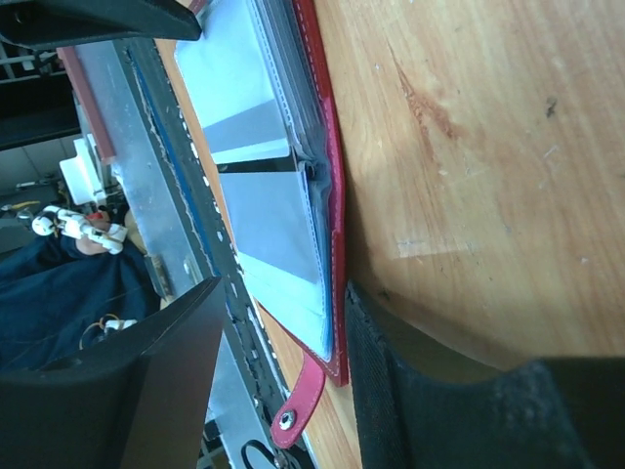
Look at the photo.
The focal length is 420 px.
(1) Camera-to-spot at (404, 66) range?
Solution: 10.3 cm
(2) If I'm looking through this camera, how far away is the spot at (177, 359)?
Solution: 9.1 cm
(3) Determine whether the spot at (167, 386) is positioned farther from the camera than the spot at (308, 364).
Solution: nope
